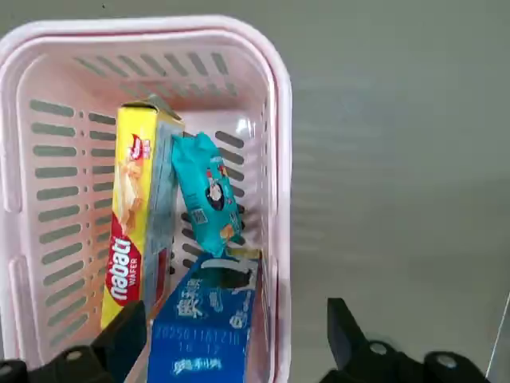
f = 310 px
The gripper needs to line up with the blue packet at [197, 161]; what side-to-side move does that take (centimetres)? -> Compared with the fingertips, the blue packet at [197, 161] sits off to the side by 4.9 centimetres to the left.
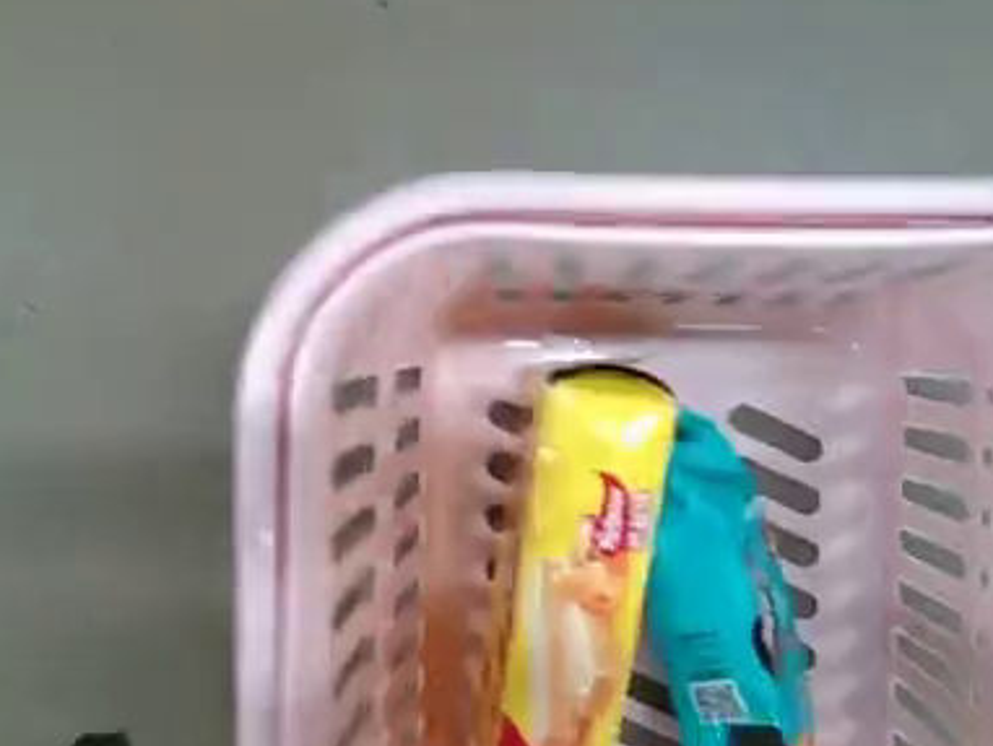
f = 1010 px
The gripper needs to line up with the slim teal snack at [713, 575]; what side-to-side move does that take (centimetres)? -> Compared with the fingertips, the slim teal snack at [713, 575] sits off to the side by 7.3 centimetres to the right.
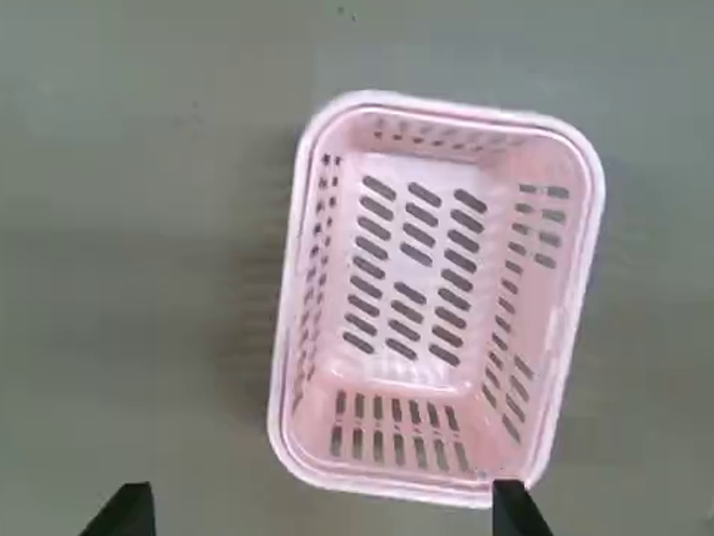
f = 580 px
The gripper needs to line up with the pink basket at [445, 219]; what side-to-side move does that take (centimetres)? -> Compared with the fingertips, the pink basket at [445, 219] sits off to the side by 8.4 centimetres to the right.
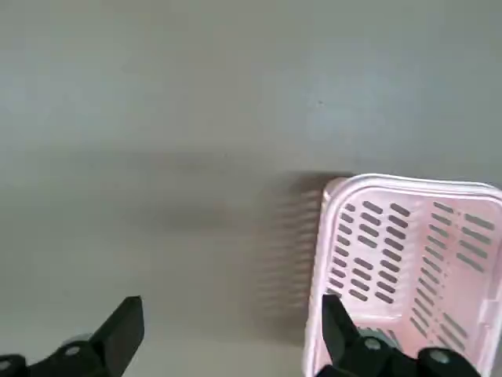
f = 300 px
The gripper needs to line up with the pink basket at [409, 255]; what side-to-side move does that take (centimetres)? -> Compared with the fingertips, the pink basket at [409, 255] sits off to the side by 25.0 centimetres to the right.
